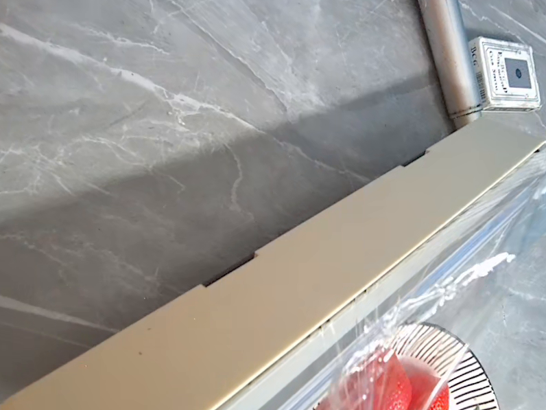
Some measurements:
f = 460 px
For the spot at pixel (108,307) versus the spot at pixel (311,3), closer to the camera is the spot at pixel (108,307).
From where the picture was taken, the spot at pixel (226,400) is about 15.3 cm away.
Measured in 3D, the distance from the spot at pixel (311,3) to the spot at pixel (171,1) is 10.6 cm.
